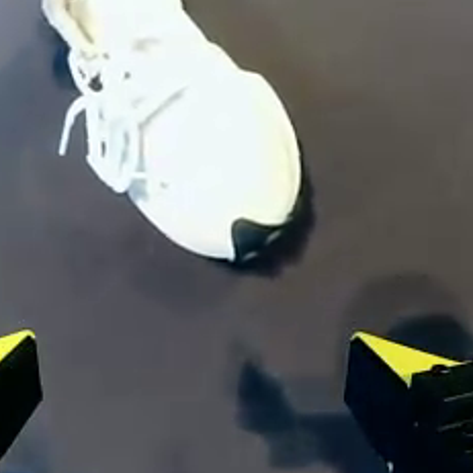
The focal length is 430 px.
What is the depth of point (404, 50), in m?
0.253
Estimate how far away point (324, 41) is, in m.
0.280
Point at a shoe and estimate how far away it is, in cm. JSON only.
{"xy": [191, 136], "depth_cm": 21.8}
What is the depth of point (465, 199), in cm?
21.2
